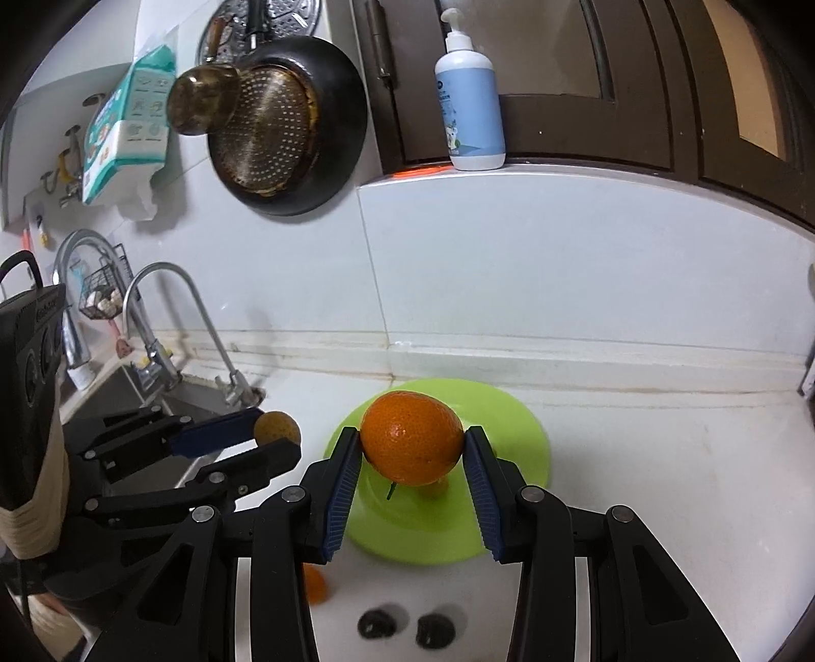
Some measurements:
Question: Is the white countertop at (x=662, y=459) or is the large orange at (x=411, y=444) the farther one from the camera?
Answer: The white countertop is further.

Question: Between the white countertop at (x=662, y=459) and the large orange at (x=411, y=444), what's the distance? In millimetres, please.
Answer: approx 302 millimetres

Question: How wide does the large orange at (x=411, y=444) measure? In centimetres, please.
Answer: Roughly 4 centimetres.

